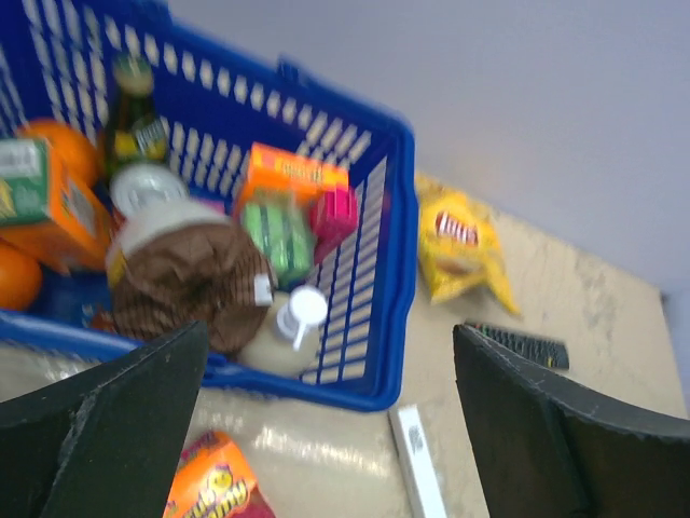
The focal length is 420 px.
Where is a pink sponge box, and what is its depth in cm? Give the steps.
Position in the image: (334, 213)
Edges: (309, 225), (356, 225)
Size in pixels = 356 − 309 = 47 px
Real size ≈ 4.8 cm
Distance = focal length × real size / size in pixels = 420 × 4.8 / 47 = 42.9 cm
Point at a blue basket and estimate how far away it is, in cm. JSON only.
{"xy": [221, 101], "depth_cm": 40.8}
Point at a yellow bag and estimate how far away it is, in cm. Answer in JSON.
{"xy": [460, 254], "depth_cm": 60.2}
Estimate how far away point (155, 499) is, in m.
0.11
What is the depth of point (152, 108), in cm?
36.9
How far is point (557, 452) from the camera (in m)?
0.07
